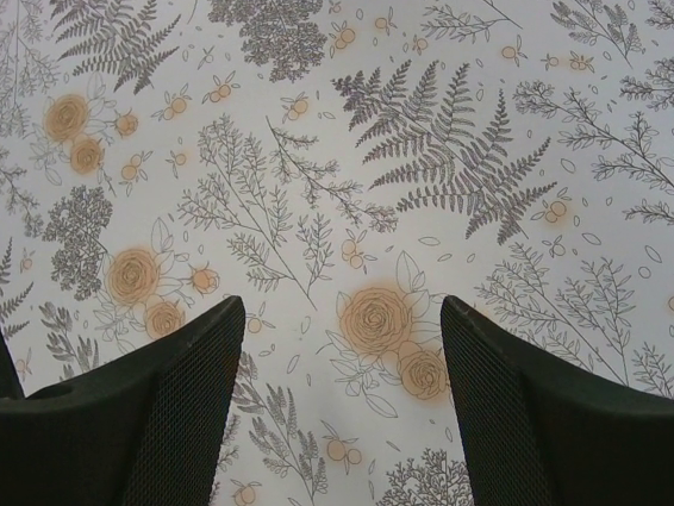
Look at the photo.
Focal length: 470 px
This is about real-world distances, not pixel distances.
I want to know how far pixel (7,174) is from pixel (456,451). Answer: The real-world distance between pixel (7,174) and pixel (456,451) is approximately 38.3 cm.
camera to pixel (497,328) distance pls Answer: Looking through the camera, pixel (497,328) is about 11.2 cm away.
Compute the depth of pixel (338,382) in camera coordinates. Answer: The distance between the lens and pixel (338,382) is 27.7 cm.
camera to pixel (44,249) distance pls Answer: Looking through the camera, pixel (44,249) is about 34.5 cm away.
